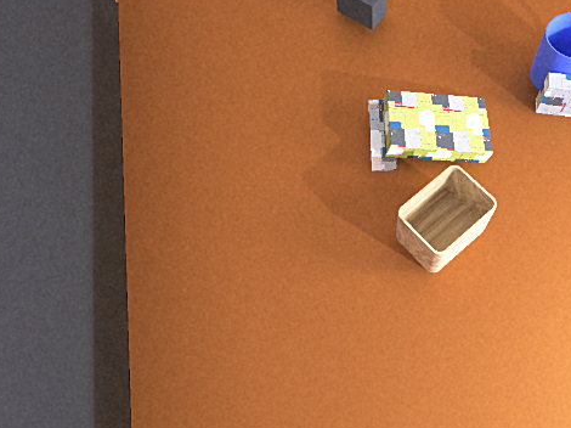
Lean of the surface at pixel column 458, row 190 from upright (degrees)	1
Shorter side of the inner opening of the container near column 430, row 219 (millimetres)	72
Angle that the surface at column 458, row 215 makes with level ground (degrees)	0
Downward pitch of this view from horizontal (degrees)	67
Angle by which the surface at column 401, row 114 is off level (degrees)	13
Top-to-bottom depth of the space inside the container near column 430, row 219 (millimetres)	76
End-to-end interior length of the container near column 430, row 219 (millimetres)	99
